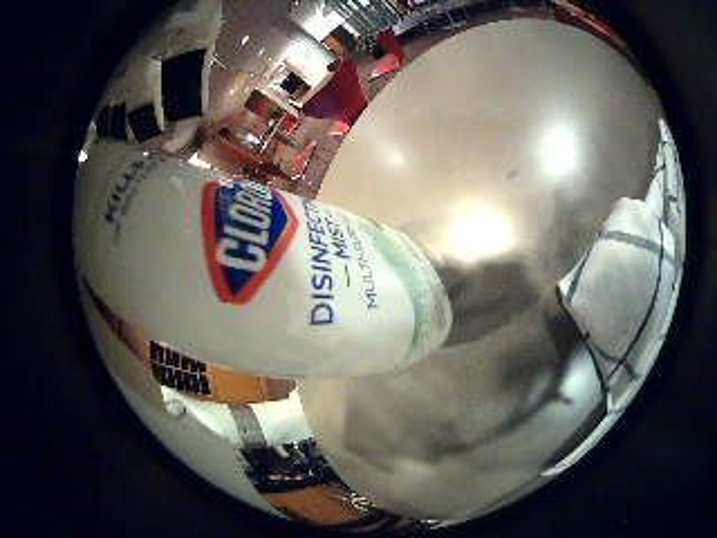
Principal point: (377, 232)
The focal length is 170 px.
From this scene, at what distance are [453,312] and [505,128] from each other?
0.511 ft

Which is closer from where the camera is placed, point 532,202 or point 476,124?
point 532,202

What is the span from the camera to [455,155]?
0.450 ft

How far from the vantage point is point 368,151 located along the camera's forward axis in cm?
22.2

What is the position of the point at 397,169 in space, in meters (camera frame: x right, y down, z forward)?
(0.018, -0.061, 0.176)

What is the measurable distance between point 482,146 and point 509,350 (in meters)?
0.153

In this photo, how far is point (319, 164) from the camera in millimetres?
2224

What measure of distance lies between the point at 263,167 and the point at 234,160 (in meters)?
3.705

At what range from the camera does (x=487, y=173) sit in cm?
11.5

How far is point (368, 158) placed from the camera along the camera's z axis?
8.52 inches

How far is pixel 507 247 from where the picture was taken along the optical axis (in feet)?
0.303

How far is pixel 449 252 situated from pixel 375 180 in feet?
0.389

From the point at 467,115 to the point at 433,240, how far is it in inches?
5.29

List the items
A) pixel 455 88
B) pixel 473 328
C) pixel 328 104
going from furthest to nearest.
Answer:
pixel 328 104 > pixel 455 88 > pixel 473 328

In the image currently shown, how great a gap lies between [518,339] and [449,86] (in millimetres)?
270

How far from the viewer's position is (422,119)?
17.8 centimetres

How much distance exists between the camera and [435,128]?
161 millimetres

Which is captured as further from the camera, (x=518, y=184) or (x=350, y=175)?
(x=350, y=175)

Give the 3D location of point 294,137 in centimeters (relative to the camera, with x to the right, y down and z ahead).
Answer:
(-204.8, -208.2, 344.7)

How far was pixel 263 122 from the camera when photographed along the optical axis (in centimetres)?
386.7

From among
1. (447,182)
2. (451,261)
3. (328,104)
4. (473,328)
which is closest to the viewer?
(473,328)

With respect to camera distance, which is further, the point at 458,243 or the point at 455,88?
the point at 455,88

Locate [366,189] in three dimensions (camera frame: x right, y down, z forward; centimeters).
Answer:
(-1.7, -4.3, 19.6)
